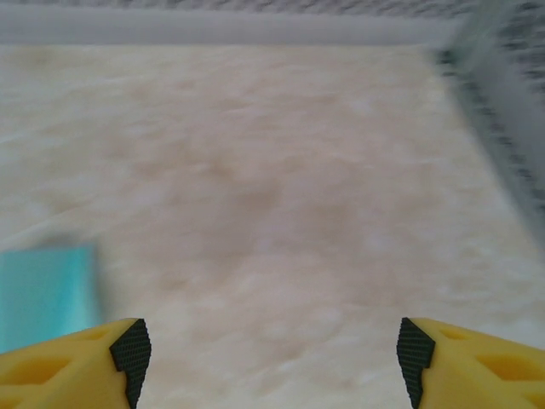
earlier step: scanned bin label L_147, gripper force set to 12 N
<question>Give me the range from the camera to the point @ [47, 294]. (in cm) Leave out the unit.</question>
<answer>28.0</answer>
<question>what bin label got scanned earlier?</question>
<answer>the bin label scanned was L_147.</answer>
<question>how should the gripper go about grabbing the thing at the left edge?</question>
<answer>move left first, then grip its sides gently</answer>
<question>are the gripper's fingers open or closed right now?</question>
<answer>open, with nothing between them</answer>
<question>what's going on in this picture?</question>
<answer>a blurry view of a beige mottled surface with grey edging along the top and right, a teal object partly in view on the left, and two yellow gripper fingers with black pads at the bottom.</answer>
